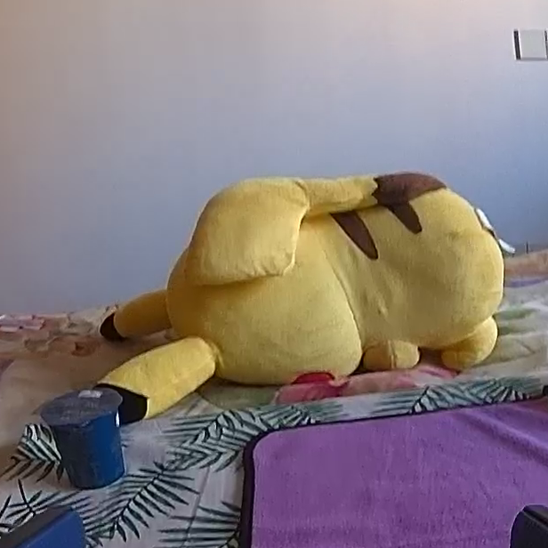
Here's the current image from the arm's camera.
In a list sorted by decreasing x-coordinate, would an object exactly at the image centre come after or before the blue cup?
Before
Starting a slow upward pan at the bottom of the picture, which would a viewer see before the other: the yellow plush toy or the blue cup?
The blue cup
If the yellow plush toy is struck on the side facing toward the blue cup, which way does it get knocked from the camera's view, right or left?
Right
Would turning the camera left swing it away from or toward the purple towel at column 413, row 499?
Away from
